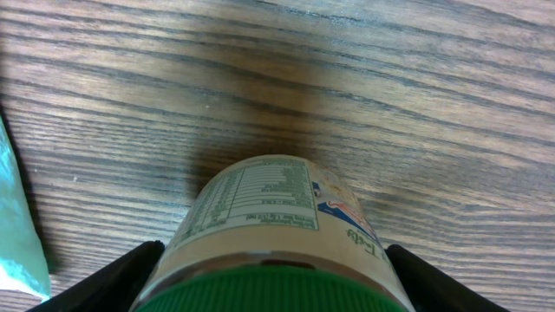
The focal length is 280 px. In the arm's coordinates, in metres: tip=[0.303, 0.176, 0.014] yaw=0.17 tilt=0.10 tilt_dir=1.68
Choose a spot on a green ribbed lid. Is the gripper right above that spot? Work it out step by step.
Green ribbed lid: pixel (270, 289)
Spot straight below the gripper: (274, 223)
Offset right in the picture: about -0.001 m
Offset up in the picture: about 0.025 m (as if seen from straight overhead; perspective puts the point's pixel below the landing spot)
Picture right, in the arm's axes = (cos(yaw), sin(yaw)) = (cos(0.17), sin(0.17)) = (0.986, 0.169)
Picture up, in the arm's axes = (-sin(yaw), cos(yaw)) = (-0.169, 0.986)
Move = offset right * picture right + offset up * picture up = -0.001 * (0.986, 0.169) + 0.025 * (-0.169, 0.986) = (-0.005, 0.024) m
Goal = tip + move = (0.303, 0.176) + (-0.005, 0.024) = (0.298, 0.200) m
Distance to move = sqrt((-0.005)^2 + 0.024^2) = 0.025 m
Lined up (within 0.02 m)? 0.025 >= 0.02, so no
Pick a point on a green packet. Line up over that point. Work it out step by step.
Green packet: pixel (23, 269)
Spot straight below the gripper: (274, 223)
Offset right in the picture: about -0.097 m
Offset up in the picture: about -0.013 m
Picture right, in the arm's axes = (cos(yaw), sin(yaw)) = (cos(0.17), sin(0.17)) = (0.986, 0.169)
Picture up, in the arm's axes = (-sin(yaw), cos(yaw)) = (-0.169, 0.986)
Move = offset right * picture right + offset up * picture up = -0.097 * (0.986, 0.169) + (-0.013) * (-0.169, 0.986) = (-0.093, -0.029) m
Goal = tip + move = (0.303, 0.176) + (-0.093, -0.029) = (0.210, 0.147) m
Distance to move = sqrt((-0.093)^2 + (-0.029)^2) = 0.097 m
Lined up before the move (within 0.02 m)? 0.097 >= 0.02, so no
